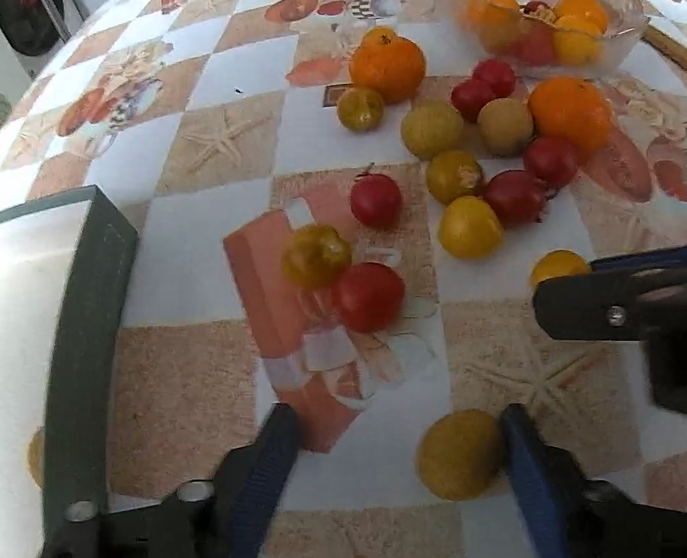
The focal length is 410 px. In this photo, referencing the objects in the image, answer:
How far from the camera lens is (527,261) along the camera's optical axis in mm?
141

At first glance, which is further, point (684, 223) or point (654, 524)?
point (684, 223)

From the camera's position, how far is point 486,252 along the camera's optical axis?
13.5 cm

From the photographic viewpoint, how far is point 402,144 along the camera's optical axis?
0.577 feet

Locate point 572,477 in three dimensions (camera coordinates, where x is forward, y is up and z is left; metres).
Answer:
(0.073, -0.044, -0.050)

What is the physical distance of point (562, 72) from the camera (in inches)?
6.75

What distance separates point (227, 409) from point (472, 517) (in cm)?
8.7

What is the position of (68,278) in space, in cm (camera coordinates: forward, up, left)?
(12.4, 0.2, 10.0)

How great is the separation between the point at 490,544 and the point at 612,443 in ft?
0.172

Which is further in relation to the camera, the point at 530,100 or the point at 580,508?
the point at 530,100

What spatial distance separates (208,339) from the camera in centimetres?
14.6

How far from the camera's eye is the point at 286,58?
226 millimetres

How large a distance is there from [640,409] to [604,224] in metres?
0.077

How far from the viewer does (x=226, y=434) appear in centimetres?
12.8

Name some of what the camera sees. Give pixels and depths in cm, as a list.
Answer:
- dull yellow fruit (460, 463): 9.8 cm

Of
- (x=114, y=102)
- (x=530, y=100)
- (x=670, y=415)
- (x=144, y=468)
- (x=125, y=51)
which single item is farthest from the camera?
(x=125, y=51)

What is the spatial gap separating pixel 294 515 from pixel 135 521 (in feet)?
0.189

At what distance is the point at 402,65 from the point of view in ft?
0.557
